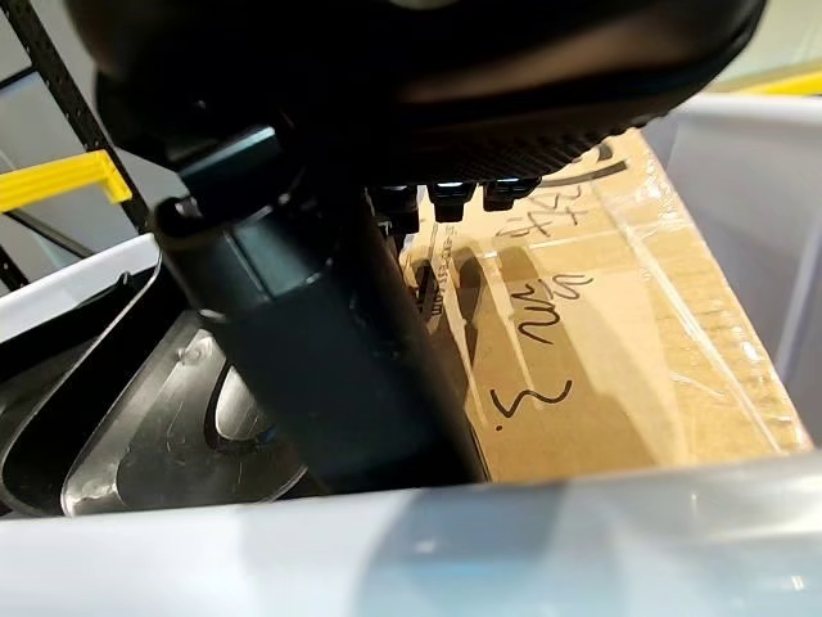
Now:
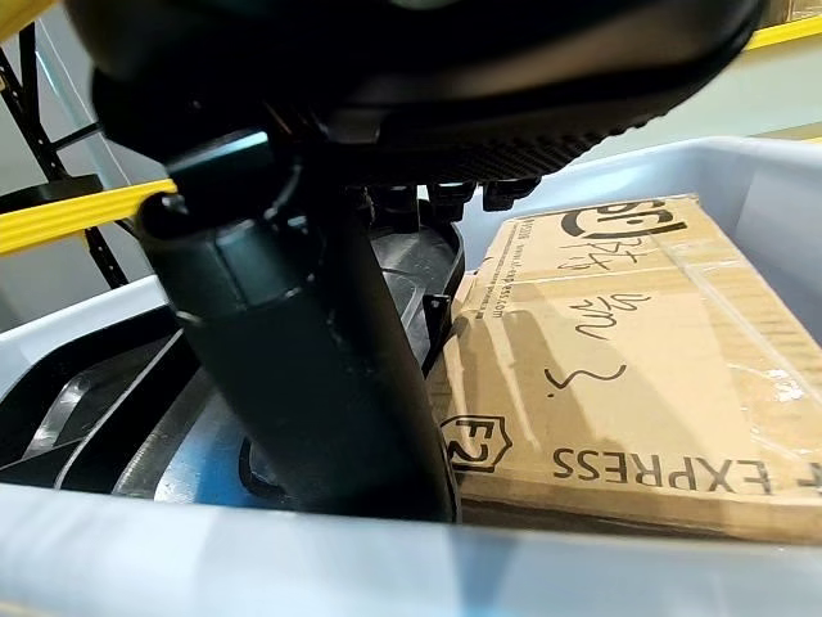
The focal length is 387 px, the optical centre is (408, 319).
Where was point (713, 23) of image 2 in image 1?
on the gripper
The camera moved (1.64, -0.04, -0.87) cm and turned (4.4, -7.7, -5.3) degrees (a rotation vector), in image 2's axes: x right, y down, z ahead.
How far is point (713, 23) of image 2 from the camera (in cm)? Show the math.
In image 1: it moves with the camera, so can't triangulate
Depth ≈ 4.1 cm
